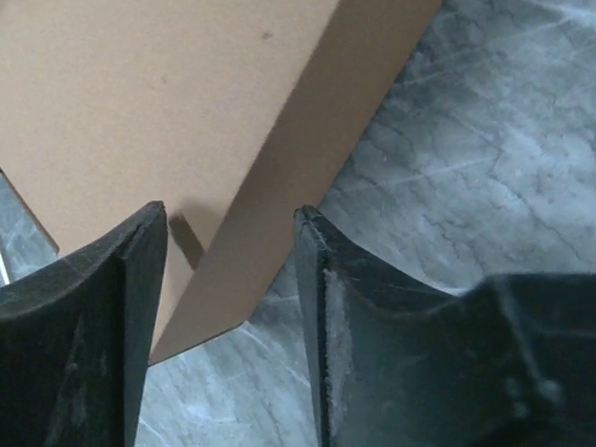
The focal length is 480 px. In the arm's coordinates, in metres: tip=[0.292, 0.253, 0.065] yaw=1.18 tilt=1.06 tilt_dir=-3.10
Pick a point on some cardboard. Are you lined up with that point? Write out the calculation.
Cardboard: at (195, 38)
Going straight down, the gripper lands at: (238, 208)
Gap right in the image ≈ -0.009 m
Gap up in the image ≈ 0.054 m
Image right, in the arm's axes = (cos(yaw), sin(yaw)) = (cos(1.18), sin(1.18)) = (0.381, 0.925)
Image up, in the arm's axes = (-sin(yaw), cos(yaw)) = (-0.925, 0.381)
Move = gap right × image right + gap up × image up = -0.009 × (0.381, 0.925) + 0.054 × (-0.925, 0.381) = (-0.053, 0.012) m
Target = tip + move = (0.292, 0.253) + (-0.053, 0.012) = (0.239, 0.265) m
Distance to move = √((-0.053)² + 0.012²) = 0.054 m
Lined up (within 0.02 m)? 0.054 ≥ 0.02, so no
